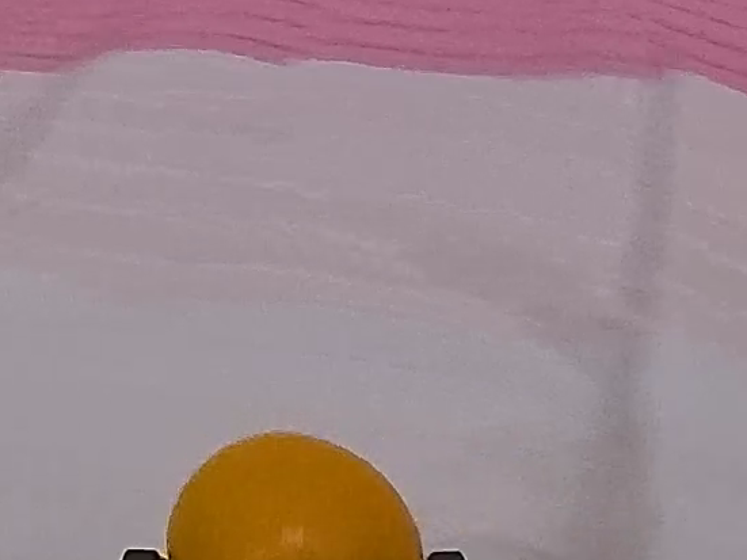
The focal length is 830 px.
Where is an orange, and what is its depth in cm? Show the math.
Position in the image: (292, 545)
Opposite edges: (167, 553), (422, 553)
Size in pixels = 422 − 167 = 255 px
Physical size ≈ 3.6 cm
Depth = focal length × physical size / size in pixels = 830 × 3.6 / 255 = 11.7 cm
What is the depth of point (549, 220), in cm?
22.9
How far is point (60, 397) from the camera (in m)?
0.22
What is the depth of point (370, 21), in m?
0.33
